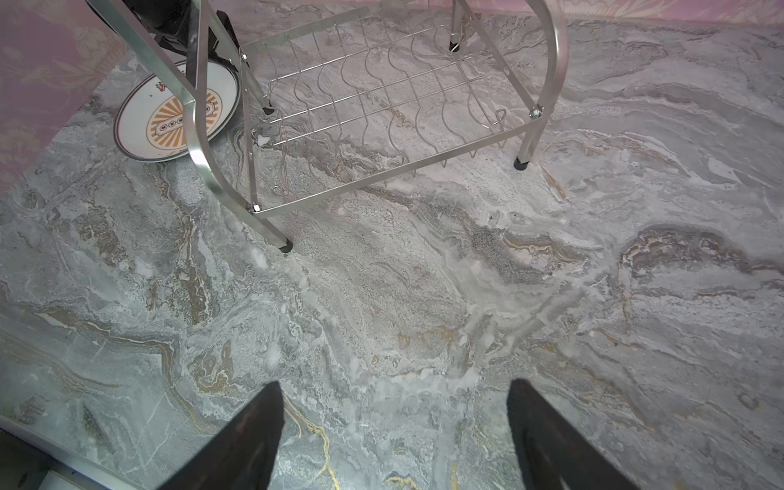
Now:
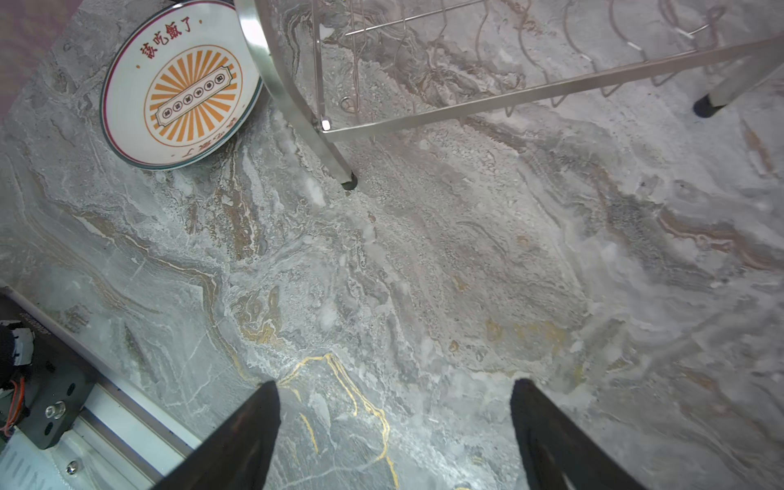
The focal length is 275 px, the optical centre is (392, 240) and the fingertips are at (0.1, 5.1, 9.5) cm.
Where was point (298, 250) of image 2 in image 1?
[246, 306]
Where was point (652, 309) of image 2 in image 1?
[509, 302]
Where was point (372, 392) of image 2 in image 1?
[313, 413]
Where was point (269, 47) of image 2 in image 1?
[209, 165]
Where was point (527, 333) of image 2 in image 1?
[427, 337]
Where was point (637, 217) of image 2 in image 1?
[490, 240]
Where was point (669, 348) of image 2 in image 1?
[524, 327]
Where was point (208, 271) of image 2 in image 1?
[167, 339]
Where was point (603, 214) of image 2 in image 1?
[468, 242]
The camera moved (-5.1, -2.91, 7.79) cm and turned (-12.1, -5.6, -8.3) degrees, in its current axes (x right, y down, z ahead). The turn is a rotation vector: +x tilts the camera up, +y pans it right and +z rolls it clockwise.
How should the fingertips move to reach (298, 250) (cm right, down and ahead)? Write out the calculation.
Same point in image 1: (246, 306)
Lens distortion: small, but non-square pixels can throw off triangulation
Estimated depth ~ 26.2 cm
Right of the camera = (x - centre x) * depth / focal length = (298 - 392) * 26.2 / 275 = -9.0 cm
Down from the camera = (y - centre y) * depth / focal length = (250 - 240) * 26.2 / 275 = 1.0 cm
Offset = (right, down, depth) - fingertips = (-9.0, 1.0, 26.2) - (0.1, 5.1, 9.5) = (-9.1, -4.1, 16.7) cm
Between the fingers? no
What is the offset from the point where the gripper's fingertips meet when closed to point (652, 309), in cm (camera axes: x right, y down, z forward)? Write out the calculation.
Same point in image 1: (509, 302)
Lens distortion: small
Without the rotation = (509, 302) rotated by (12.1, 5.6, 8.3) degrees = (532, 263)
Parallax in x = 532 - 652 = -120 px
Pixels from centre = 532 - 392 = 140 px
Depth = (focal length * move right - pixels from centre * move ahead) / parallax = (275 * (-5.1) - 140 * 7.79) / (-120) = (-1402.5 - 1090.6) / (-120) = -2493.1 / (-120) = 20.8 cm
Right of the camera ~ 19.7 cm
Down from the camera ~ 4.9 cm
Offset = (right, down, depth) - fingertips = (19.7, 4.9, 20.8) - (0.1, 5.1, 9.5) = (19.6, -0.2, 11.3) cm
Between the fingers? no
